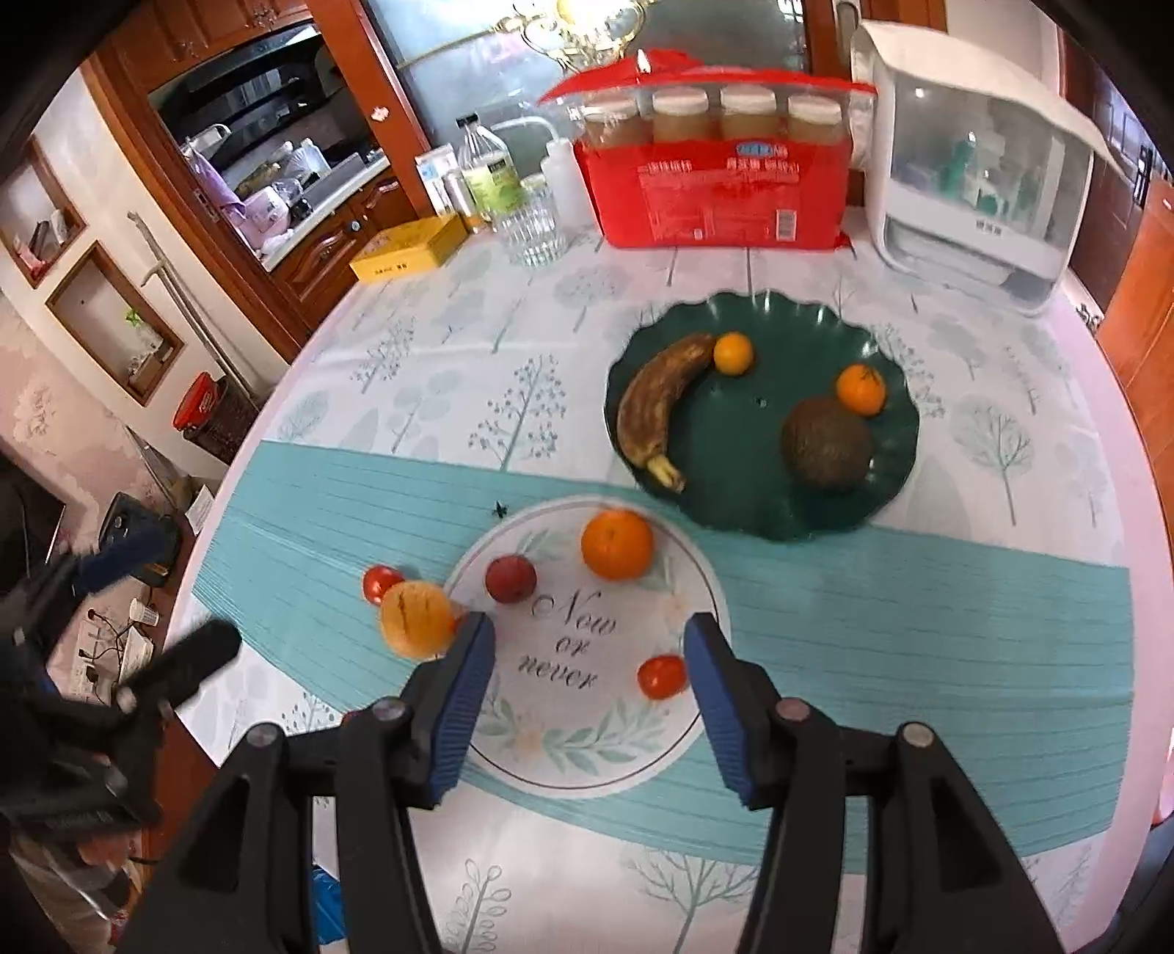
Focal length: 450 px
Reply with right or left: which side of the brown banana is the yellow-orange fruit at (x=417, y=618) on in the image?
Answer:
Left
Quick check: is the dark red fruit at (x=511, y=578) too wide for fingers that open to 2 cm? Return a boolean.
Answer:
True
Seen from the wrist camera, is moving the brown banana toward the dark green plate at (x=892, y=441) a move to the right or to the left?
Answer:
Right
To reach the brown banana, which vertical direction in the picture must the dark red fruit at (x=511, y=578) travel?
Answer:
Up
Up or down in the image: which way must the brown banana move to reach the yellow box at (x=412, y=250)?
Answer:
Up
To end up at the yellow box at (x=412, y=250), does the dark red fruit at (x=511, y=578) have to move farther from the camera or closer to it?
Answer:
Farther
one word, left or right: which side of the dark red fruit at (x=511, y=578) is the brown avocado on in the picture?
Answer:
Right
